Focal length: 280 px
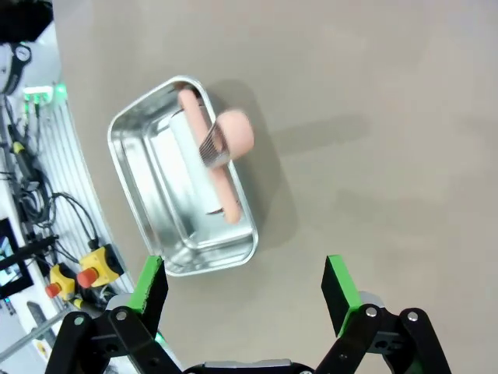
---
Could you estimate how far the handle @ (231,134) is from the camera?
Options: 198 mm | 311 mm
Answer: 198 mm
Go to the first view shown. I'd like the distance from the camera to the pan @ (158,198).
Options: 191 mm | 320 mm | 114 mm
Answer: 320 mm
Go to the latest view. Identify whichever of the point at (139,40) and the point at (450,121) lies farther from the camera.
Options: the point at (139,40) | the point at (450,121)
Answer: the point at (139,40)
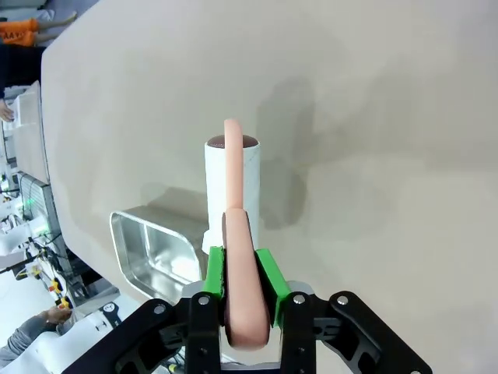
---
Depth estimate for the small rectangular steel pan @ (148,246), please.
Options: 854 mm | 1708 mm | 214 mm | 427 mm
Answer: 427 mm
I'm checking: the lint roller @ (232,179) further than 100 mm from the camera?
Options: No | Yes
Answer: Yes
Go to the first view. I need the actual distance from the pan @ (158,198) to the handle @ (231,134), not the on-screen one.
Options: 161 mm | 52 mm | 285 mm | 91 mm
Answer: 161 mm
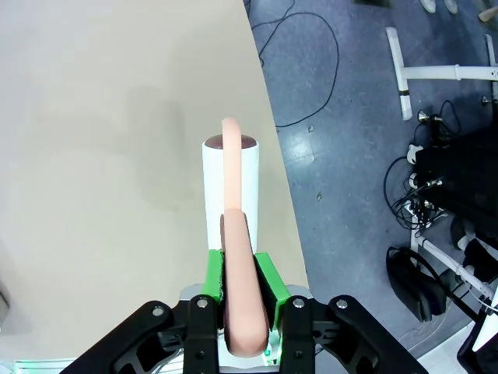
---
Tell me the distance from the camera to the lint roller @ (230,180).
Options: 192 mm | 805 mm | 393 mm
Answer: 192 mm
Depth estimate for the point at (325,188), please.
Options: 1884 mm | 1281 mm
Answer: 1281 mm
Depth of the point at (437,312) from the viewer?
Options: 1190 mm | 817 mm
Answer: 1190 mm
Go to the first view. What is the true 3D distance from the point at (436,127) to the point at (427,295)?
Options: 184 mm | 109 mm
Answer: 184 mm
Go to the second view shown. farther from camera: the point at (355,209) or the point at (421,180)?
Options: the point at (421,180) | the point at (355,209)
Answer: the point at (355,209)
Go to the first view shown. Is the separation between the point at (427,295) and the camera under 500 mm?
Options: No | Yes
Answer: Yes
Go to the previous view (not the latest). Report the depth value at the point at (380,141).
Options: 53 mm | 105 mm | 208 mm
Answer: 208 mm
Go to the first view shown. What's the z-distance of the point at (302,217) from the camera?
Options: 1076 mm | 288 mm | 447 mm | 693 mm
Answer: 288 mm
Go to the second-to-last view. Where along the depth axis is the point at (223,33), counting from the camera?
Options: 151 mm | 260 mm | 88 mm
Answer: 260 mm
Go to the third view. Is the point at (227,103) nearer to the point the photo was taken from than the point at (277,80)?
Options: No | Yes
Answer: Yes
